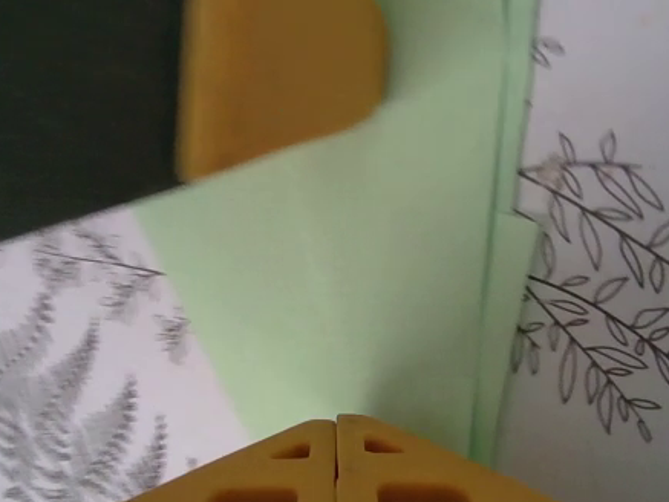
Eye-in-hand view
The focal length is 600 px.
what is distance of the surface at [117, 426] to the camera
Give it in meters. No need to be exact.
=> 0.15 m
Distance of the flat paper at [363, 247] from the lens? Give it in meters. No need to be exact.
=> 0.10 m
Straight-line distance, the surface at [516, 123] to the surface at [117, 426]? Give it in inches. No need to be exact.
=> 5 in
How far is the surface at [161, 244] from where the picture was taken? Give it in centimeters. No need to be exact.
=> 13 cm
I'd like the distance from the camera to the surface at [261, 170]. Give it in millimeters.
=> 110 mm
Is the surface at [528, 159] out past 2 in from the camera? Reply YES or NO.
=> YES
